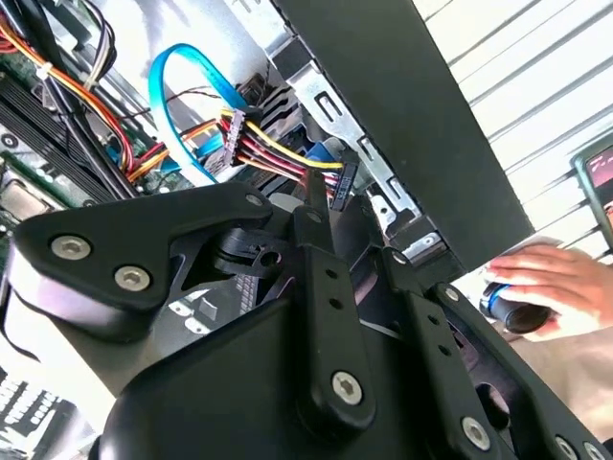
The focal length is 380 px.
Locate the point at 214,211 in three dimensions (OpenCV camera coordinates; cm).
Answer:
(-2.3, -0.4, 9.6)

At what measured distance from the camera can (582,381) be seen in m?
0.48

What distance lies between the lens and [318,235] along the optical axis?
0.361 ft

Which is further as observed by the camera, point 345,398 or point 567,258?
point 567,258

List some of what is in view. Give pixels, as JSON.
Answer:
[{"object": "blue cable", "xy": [156, 84]}, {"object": "coloured power wires", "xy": [278, 148]}]

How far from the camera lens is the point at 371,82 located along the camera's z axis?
0.13 meters

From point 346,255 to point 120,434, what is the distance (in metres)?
0.10

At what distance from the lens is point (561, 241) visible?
1.273ft

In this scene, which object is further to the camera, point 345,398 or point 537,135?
point 537,135

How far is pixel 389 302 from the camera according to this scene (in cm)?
10.4

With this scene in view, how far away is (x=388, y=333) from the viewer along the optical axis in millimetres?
91

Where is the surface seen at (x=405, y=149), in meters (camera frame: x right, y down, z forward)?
(0.039, -0.030, 0.148)

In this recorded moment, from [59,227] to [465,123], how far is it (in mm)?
135

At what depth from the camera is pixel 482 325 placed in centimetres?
10.8

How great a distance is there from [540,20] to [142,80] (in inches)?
12.09

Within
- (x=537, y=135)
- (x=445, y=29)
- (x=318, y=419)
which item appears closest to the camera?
(x=318, y=419)

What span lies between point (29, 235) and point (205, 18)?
25.7 centimetres

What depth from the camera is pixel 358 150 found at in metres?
0.15
